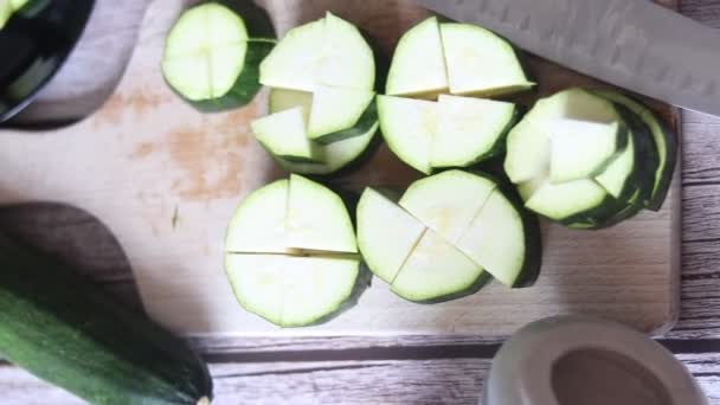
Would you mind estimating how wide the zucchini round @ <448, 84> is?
About 5.2 centimetres.
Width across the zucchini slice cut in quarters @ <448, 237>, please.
About 4.9 centimetres.
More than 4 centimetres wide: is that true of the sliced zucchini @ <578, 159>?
Yes.
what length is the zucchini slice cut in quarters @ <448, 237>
About 7.0 centimetres.
